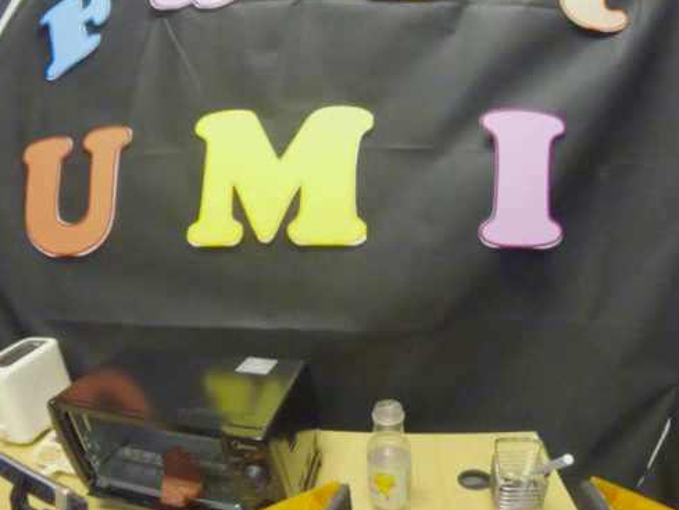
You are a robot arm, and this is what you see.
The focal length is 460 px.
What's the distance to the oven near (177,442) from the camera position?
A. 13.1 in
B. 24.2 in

B

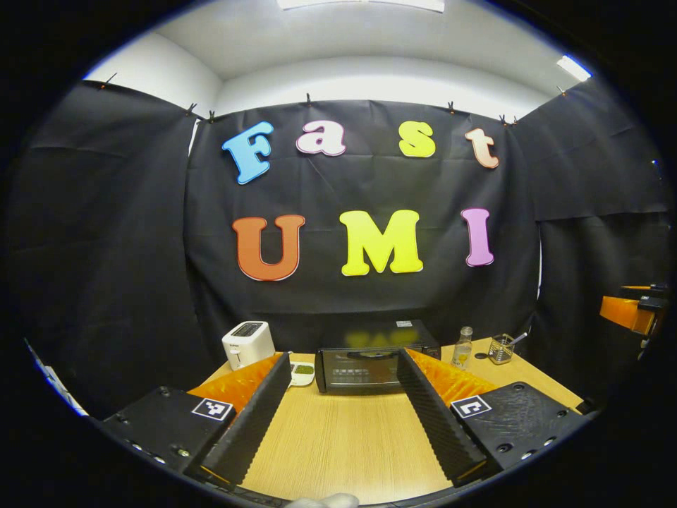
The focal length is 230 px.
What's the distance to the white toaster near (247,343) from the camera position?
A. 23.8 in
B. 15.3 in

A

